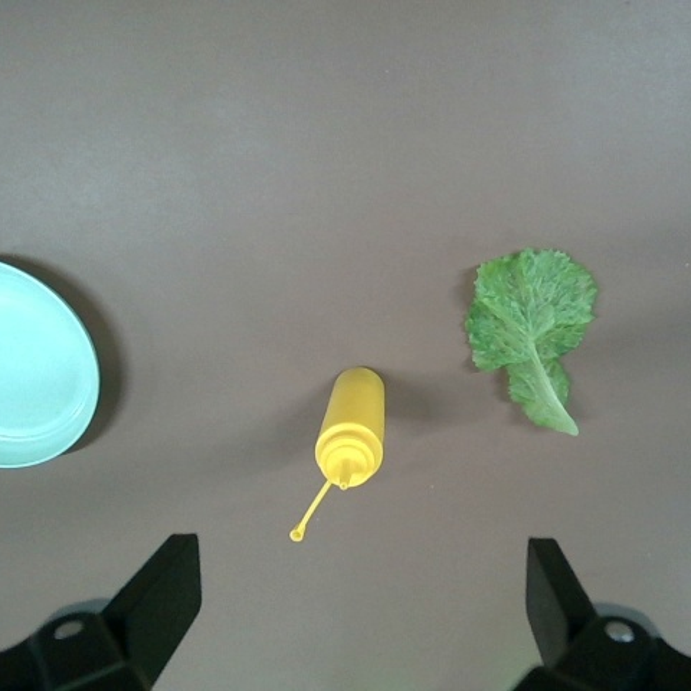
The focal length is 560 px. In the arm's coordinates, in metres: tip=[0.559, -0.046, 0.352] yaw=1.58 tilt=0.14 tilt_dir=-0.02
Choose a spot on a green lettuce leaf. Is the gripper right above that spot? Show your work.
Green lettuce leaf: pixel (531, 313)
Spot straight below the gripper: (390, 316)
Error right in the image ≈ 0.124 m
Error up in the image ≈ 0.006 m
Image right, in the arm's axes = (cos(yaw), sin(yaw)) = (cos(1.58), sin(1.58)) = (-0.009, 1.000)
Image up, in the arm's axes = (-sin(yaw), cos(yaw)) = (-1.000, -0.009)
Move = error right × image right + error up × image up = 0.124 × (-0.009, 1.000) + 0.006 × (-1.000, -0.009) = (-0.007, 0.124) m
Target = tip + move = (0.559, -0.046) + (-0.007, 0.124) = (0.552, 0.078) m
Length of the move = √((-0.007)² + 0.124²) = 0.124 m
Lined up (within 0.02 m)? 0.124 ≥ 0.02, so no
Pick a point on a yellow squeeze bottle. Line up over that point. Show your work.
Yellow squeeze bottle: pixel (349, 446)
Spot straight below the gripper: (390, 316)
Error right in the image ≈ -0.027 m
Error up in the image ≈ -0.062 m
Image right, in the arm's axes = (cos(yaw), sin(yaw)) = (cos(1.58), sin(1.58)) = (-0.009, 1.000)
Image up, in the arm's axes = (-sin(yaw), cos(yaw)) = (-1.000, -0.009)
Move = error right × image right + error up × image up = -0.027 × (-0.009, 1.000) + (-0.062) × (-1.000, -0.009) = (0.062, -0.026) m
Target = tip + move = (0.559, -0.046) + (0.062, -0.026) = (0.621, -0.072) m
Length of the move = √(0.062² + (-0.026)²) = 0.067 m
Already lined up (within 0.02 m)? 0.067 ≥ 0.02, so no
